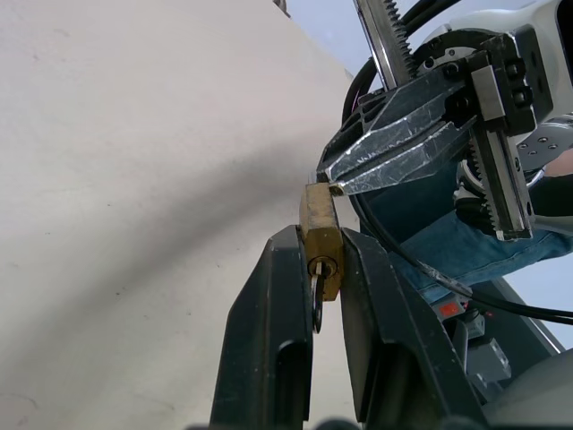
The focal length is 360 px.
> Looking at this photo, is pixel (55,54) or the small rectangular brass padlock located at (321,235) farther from where the picture was taken?
A. the small rectangular brass padlock located at (321,235)
B. pixel (55,54)
B.
> Depth to pixel (436,98), please.
A. 0.8 inches
B. 1.5 inches
C. 2.8 inches
D. 5.0 inches
D.
> Of pixel (115,211) and pixel (444,129), which one is farther from the camera?
A. pixel (115,211)
B. pixel (444,129)
A.
> Quick sanity check: pixel (136,87) more than 20 inches out from the camera?
A. No
B. Yes
A.
